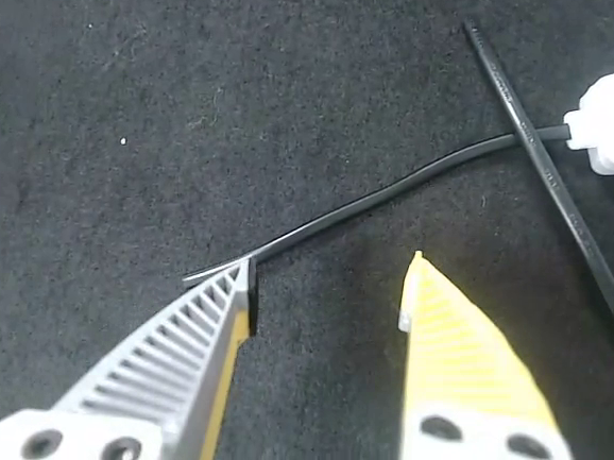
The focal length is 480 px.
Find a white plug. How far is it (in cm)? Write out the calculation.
Position in the image: (600, 125)
Endpoints: (597, 82), (597, 172)
Size in pixels = 172 - 82 = 90 px
Real size ≈ 2.7 cm
Depth = focal length * real size / size in pixels = 480 * 2.7 / 90 = 14.4 cm
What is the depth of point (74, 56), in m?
0.186
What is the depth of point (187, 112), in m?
0.176
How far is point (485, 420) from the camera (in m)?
0.078
